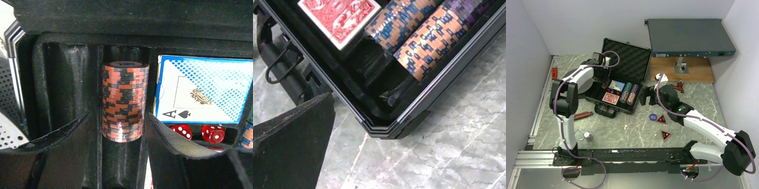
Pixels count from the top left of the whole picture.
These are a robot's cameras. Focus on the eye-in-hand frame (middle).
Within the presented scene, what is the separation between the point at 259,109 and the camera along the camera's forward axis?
423 millimetres

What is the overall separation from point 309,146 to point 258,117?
312 millimetres

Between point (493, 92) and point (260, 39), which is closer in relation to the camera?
point (493, 92)

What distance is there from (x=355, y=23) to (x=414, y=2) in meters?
0.076

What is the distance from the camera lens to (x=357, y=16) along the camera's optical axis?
0.350 metres

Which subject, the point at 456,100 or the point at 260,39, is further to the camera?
the point at 260,39

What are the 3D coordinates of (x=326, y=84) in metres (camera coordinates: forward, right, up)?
(0.332, -0.051, 0.010)

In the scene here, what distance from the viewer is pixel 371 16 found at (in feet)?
1.125

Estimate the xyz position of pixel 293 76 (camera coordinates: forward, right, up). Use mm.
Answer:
(380, -94, 22)

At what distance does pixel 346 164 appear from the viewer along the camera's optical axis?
0.355 metres

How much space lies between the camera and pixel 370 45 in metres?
0.346

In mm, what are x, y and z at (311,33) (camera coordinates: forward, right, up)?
(353, -72, 66)

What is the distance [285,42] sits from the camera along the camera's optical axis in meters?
0.420

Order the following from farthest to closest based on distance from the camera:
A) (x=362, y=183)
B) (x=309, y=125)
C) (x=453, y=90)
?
1. (x=362, y=183)
2. (x=453, y=90)
3. (x=309, y=125)

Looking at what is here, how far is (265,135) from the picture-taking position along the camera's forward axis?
0.103 m

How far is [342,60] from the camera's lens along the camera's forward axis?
34.7 centimetres

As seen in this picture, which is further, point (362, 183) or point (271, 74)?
point (271, 74)

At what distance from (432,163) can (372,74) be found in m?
0.109

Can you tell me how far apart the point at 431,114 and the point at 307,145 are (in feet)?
0.683

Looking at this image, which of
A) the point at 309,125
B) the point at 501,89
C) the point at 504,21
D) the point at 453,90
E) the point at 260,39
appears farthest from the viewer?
the point at 260,39

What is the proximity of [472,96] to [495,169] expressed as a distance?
71mm

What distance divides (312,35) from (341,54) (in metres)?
0.036

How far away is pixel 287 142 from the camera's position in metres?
0.113
